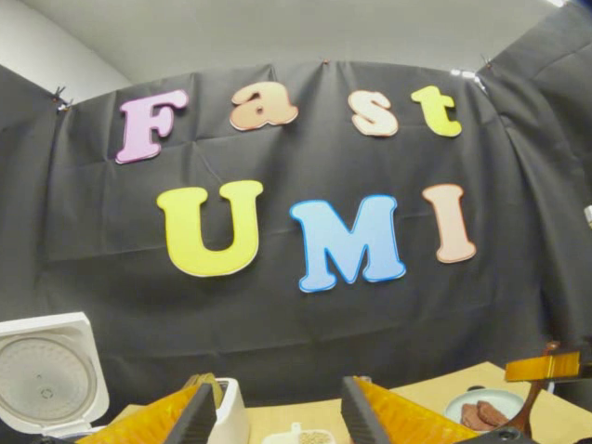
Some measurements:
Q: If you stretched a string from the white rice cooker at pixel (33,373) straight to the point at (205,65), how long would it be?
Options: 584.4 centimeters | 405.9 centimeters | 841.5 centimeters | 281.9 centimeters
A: 281.9 centimeters
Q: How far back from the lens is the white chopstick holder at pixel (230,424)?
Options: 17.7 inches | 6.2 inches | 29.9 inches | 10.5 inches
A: 17.7 inches
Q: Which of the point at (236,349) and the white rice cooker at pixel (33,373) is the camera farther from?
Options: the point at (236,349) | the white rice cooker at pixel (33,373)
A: the point at (236,349)
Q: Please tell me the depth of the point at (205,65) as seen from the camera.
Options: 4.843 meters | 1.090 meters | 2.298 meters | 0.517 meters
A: 2.298 meters
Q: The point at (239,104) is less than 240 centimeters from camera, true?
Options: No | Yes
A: Yes
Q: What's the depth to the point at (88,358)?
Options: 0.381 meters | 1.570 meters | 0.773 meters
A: 0.381 meters
